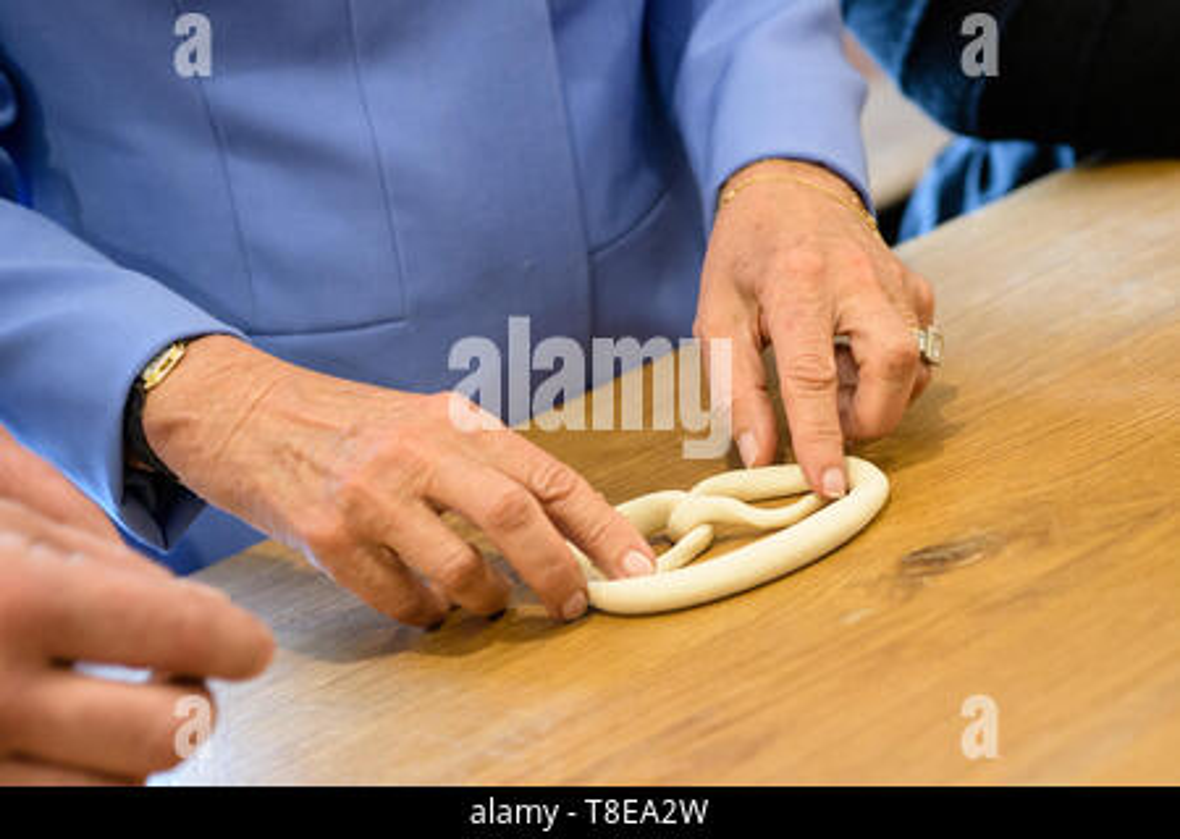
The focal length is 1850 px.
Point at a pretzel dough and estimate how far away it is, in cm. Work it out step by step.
Pixel: (732, 509)
Opposite edges: (588, 585), (887, 483)
Size in pixels = sqrt((887 - 588)**2 + (585 - 483)**2) = 316 px
Actual size ~ 11.0 cm
Distance = focal length * actual size / size in pixels = 1850 * 11.0 / 316 = 64.4 cm
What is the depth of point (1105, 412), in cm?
68.8
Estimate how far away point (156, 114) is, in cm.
73.8
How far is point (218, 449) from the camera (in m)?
0.647
